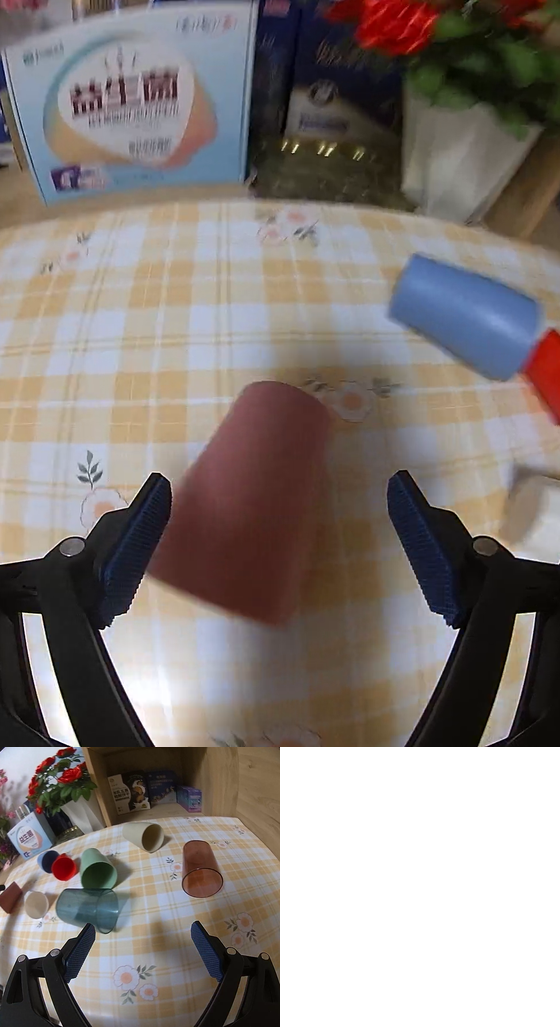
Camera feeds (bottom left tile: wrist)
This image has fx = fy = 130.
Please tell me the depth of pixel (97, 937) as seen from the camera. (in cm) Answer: Approximately 20.7 cm.
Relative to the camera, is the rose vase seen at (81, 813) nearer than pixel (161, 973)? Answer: no
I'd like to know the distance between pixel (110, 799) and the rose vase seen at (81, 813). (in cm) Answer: It's about 15.3 cm.
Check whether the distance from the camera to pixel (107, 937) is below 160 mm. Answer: no
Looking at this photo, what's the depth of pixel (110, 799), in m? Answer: Estimated at 0.483 m.
